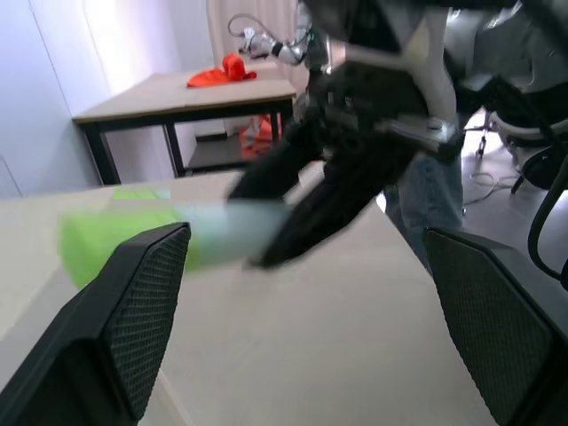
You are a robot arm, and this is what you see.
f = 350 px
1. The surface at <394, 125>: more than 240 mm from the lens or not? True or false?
False
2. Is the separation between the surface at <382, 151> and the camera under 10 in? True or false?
True
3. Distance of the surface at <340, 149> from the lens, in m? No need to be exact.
0.16 m, roughly.
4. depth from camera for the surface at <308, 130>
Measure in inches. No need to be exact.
About 7 in.
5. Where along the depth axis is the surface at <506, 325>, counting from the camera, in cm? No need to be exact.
About 7 cm.
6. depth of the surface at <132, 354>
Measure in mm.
66 mm, roughly.
